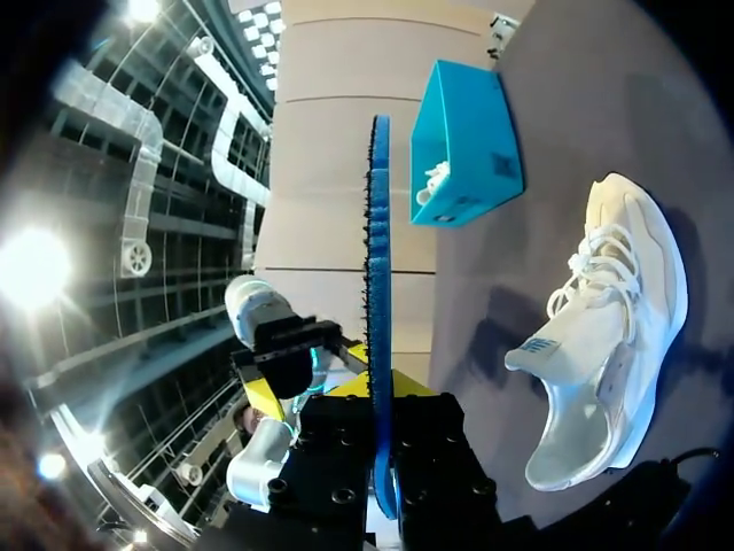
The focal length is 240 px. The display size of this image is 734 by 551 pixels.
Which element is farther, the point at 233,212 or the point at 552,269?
the point at 233,212

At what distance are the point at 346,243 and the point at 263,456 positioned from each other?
149.7 centimetres

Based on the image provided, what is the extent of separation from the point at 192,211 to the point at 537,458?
22.747 feet

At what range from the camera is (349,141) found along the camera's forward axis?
5.442ft

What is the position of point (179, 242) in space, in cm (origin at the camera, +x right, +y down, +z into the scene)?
(-513.3, -99.2, 442.3)

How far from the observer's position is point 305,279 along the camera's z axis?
169.5 cm

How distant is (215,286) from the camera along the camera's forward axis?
6161 mm

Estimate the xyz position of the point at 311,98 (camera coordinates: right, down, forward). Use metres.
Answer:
(-0.582, -1.495, 1.480)

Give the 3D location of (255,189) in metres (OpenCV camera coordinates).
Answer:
(-4.175, -3.008, 6.684)

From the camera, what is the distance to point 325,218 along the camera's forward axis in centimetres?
173.7

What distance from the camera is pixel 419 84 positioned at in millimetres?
1465

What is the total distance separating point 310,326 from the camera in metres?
0.277

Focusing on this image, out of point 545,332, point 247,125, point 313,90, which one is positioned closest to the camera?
point 545,332

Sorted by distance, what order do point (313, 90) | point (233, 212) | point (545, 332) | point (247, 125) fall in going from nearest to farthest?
point (545, 332) → point (313, 90) → point (247, 125) → point (233, 212)

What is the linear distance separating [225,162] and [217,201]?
3.784 feet

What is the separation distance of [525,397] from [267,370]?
38.6 cm

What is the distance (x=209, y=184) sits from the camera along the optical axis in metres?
4.856

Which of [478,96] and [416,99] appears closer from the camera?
[478,96]

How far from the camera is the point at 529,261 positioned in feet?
1.118

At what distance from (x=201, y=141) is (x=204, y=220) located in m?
2.178

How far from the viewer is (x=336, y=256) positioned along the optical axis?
5.582 ft

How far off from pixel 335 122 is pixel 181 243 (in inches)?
219.60
